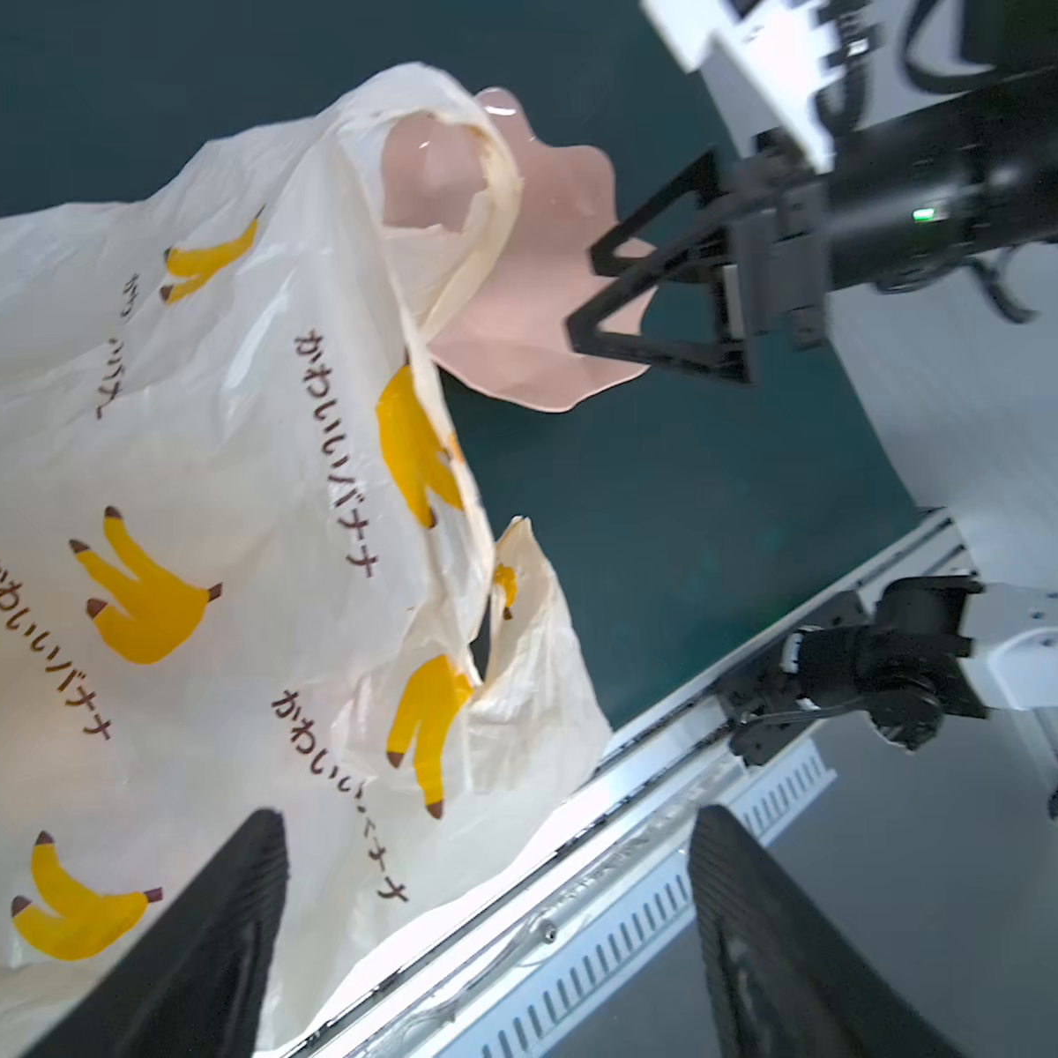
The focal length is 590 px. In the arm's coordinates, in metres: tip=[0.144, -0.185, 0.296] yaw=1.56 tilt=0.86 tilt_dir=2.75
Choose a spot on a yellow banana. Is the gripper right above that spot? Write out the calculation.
Yellow banana: pixel (93, 920)
Where the gripper would land: (298, 755)
Error right in the image ≈ -0.078 m
Error up in the image ≈ -0.048 m
Image right, in the arm's axes = (cos(yaw), sin(yaw)) = (cos(1.56), sin(1.56)) = (0.011, 1.000)
Image up, in the arm's axes = (-sin(yaw), cos(yaw)) = (-1.000, 0.011)
Move = error right · image right + error up · image up = -0.078 · (0.011, 1.000) + (-0.048) · (-1.000, 0.011) = (0.047, -0.079) m
Target = tip + move = (0.144, -0.185) + (0.047, -0.079) = (0.191, -0.264) m
Length of the move = √(0.047² + (-0.079)²) = 0.092 m
Lined up (within 0.02 m)? 0.092 ≥ 0.02, so no
